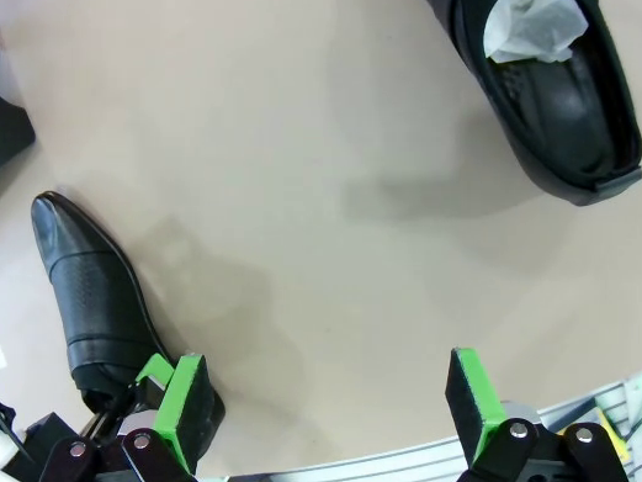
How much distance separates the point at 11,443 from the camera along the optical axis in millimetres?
186

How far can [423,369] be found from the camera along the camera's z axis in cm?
32.8

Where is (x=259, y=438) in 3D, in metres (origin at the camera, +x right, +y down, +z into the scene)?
(-0.059, 0.190, 0.401)

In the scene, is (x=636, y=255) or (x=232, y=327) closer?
(x=636, y=255)

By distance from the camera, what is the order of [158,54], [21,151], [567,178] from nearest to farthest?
1. [567,178]
2. [158,54]
3. [21,151]

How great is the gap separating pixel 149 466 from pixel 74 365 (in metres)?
0.293

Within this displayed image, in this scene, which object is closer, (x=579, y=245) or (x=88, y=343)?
(x=579, y=245)

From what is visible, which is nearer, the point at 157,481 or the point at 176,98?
the point at 157,481

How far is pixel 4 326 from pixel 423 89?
568mm

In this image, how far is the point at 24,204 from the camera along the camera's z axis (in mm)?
396

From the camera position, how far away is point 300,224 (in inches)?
12.51

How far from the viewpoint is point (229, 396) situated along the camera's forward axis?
15.45 inches

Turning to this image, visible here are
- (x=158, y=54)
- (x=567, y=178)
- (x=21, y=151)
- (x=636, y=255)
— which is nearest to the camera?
(x=567, y=178)

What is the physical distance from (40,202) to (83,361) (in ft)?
0.485

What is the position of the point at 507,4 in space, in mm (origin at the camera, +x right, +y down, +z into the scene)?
(91, -116, 185)

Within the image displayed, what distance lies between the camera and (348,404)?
0.358m

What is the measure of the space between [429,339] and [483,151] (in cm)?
14.2

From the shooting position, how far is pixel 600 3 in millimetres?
213

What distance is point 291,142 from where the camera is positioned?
30.0 cm

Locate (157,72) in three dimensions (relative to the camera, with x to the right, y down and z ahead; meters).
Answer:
(-0.125, -0.128, 0.309)

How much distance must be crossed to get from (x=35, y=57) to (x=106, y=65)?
0.329 feet

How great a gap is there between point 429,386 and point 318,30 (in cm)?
27.3

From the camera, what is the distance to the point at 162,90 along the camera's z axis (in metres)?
0.313
